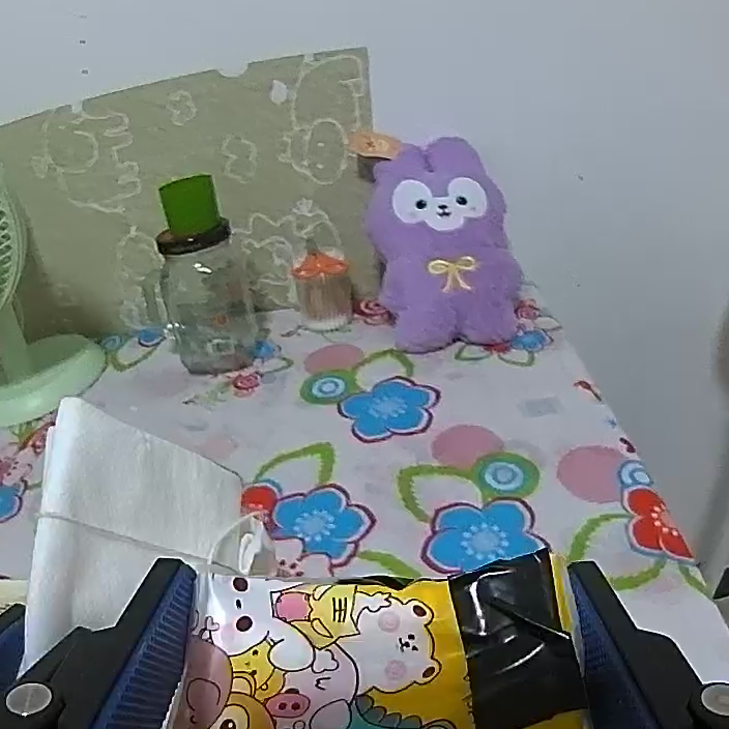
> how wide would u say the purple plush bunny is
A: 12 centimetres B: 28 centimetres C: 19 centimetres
A
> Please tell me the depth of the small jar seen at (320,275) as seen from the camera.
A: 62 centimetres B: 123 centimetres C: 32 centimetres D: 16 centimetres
A
